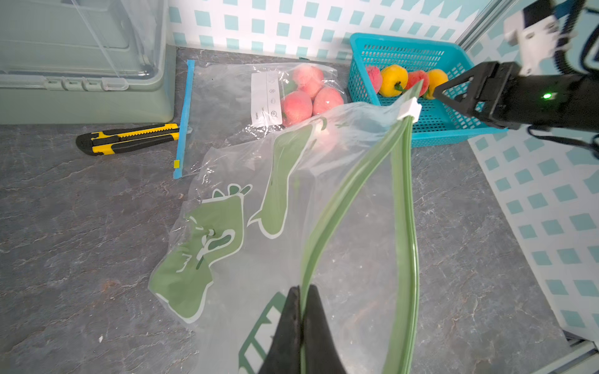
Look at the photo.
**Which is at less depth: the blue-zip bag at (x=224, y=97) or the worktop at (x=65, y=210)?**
the worktop

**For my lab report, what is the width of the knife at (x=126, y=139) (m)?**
0.038 m

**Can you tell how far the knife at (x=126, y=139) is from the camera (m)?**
0.349 m

